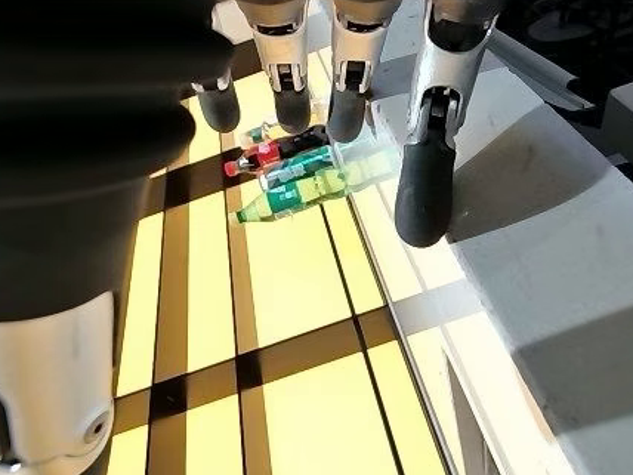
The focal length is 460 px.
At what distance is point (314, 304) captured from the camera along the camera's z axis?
0.84 m

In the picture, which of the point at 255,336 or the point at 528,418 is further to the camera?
the point at 255,336

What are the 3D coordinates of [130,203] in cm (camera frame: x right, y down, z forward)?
(-2.6, -0.5, 6.3)

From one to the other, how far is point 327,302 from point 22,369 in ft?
2.55

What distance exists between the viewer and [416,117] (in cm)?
12.5

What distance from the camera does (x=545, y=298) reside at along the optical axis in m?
0.11

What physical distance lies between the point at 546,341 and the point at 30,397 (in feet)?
0.34

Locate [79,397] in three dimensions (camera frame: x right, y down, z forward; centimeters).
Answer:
(-3.7, 2.5, 7.2)

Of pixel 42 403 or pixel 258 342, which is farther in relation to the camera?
pixel 258 342

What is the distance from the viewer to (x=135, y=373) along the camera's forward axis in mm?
882

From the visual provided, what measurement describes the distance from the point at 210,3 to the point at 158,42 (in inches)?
0.40

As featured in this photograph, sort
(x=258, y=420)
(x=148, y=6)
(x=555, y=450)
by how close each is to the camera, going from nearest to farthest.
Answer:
(x=148, y=6) → (x=555, y=450) → (x=258, y=420)

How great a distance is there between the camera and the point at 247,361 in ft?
2.70

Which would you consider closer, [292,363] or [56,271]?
[56,271]

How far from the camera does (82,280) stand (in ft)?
0.21

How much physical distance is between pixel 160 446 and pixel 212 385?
0.435ft

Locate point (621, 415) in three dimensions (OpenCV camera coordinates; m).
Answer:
(0.062, 0.036, 0.096)

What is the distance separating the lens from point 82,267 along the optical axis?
0.204 feet

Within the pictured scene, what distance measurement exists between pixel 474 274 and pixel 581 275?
0.02 m

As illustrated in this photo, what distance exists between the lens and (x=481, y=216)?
0.13m

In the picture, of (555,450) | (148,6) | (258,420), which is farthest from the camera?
(258,420)

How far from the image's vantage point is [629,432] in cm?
9.3
